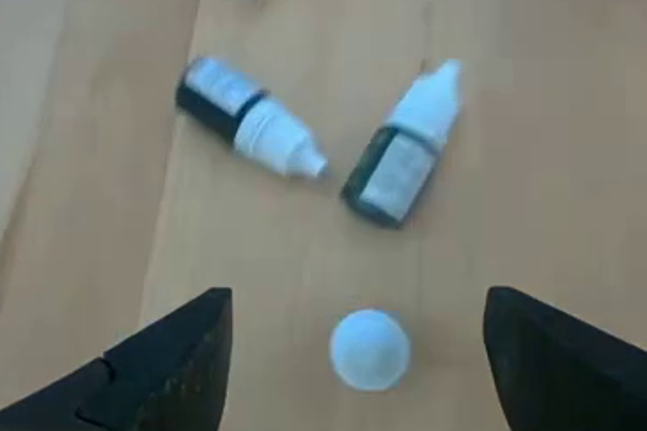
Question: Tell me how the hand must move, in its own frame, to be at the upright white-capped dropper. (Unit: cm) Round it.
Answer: right 1 centimetre, down 1 centimetre, forward 0 centimetres

